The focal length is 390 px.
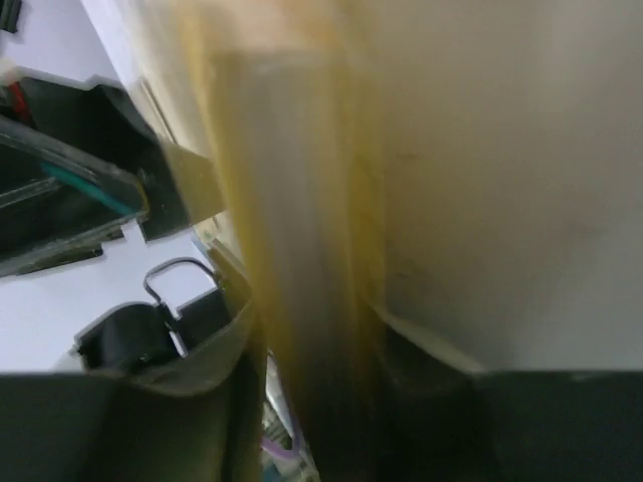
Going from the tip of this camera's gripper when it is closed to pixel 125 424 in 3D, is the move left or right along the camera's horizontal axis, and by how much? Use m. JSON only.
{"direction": "left", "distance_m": 0.019}

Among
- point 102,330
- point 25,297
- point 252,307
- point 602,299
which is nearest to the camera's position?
point 602,299

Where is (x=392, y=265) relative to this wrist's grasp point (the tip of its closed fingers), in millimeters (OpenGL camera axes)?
(24, 14, 29)

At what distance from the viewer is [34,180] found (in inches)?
5.54

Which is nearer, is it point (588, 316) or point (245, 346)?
point (588, 316)

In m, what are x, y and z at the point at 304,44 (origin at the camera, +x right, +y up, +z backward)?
(-0.004, 0.051, -0.101)

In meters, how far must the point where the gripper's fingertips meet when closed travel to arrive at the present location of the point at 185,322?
0.262

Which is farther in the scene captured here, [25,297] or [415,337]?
[25,297]

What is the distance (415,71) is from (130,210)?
10.7cm

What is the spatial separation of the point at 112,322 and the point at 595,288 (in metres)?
0.377

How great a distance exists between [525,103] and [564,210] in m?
0.018

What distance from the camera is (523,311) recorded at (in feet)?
0.267

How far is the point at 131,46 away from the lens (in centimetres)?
32.4

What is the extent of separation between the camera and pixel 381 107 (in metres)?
0.090

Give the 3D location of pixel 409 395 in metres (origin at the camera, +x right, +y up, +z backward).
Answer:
(0.015, -0.026, -0.065)

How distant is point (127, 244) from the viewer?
0.631 metres

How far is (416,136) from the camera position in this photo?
8.4 centimetres

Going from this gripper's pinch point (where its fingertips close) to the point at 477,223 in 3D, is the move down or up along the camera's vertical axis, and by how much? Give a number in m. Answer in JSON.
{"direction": "up", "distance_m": 0.025}

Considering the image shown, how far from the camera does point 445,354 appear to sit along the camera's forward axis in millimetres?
87

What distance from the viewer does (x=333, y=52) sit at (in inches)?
3.72

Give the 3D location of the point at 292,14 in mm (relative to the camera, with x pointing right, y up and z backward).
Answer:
(-7, 59, -101)

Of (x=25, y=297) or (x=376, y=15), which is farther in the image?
(x=25, y=297)

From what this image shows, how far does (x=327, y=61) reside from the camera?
0.321ft

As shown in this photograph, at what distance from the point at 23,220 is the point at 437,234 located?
0.479 ft

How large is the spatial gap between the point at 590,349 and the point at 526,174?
3.5cm

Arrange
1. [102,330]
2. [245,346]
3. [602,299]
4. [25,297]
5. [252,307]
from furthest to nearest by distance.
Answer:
[25,297] > [102,330] > [252,307] > [245,346] > [602,299]
